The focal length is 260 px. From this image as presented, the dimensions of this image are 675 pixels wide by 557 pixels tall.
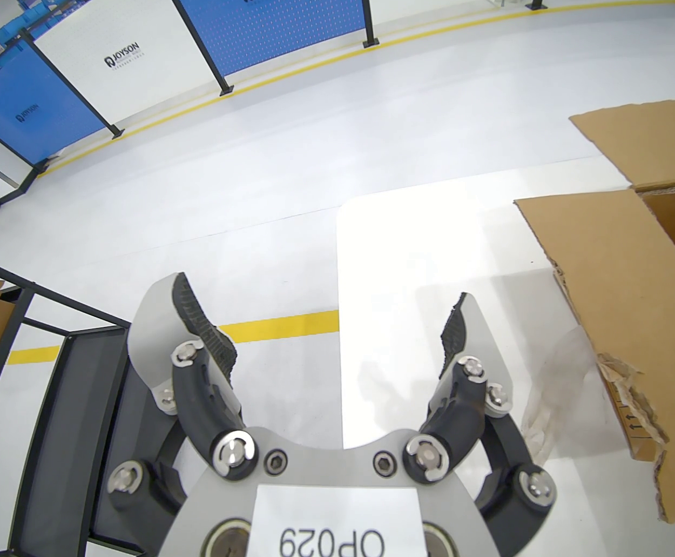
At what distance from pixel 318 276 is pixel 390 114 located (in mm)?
1213

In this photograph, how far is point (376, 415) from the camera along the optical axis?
32.0 centimetres

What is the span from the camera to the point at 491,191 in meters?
0.445

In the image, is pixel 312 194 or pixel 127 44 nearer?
pixel 312 194

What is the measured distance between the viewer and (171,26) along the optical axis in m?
1.940

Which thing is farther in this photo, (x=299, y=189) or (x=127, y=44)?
(x=127, y=44)

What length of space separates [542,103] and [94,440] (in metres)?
2.526

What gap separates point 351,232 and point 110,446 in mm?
919

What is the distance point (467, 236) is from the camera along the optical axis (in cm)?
41.6

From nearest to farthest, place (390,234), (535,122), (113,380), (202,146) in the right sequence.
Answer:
(390,234)
(113,380)
(535,122)
(202,146)

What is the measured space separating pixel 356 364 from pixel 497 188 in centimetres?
37.9

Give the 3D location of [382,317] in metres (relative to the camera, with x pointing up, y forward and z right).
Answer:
(-0.057, 0.383, 0.065)

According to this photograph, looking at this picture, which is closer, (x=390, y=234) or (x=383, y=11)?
(x=390, y=234)

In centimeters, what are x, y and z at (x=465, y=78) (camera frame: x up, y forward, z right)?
(131.9, 168.0, 84.7)

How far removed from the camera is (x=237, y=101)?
87.27 inches

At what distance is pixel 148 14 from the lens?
184.3 centimetres

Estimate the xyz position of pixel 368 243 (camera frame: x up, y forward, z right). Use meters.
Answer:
(0.060, 0.451, 0.053)

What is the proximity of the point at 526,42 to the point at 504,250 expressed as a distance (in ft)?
7.943

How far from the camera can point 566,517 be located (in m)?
0.236

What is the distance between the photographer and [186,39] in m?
2.034

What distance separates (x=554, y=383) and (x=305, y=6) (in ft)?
9.475

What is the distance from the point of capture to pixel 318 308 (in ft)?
3.713

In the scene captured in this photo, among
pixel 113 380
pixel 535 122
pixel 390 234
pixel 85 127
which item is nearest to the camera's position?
pixel 390 234
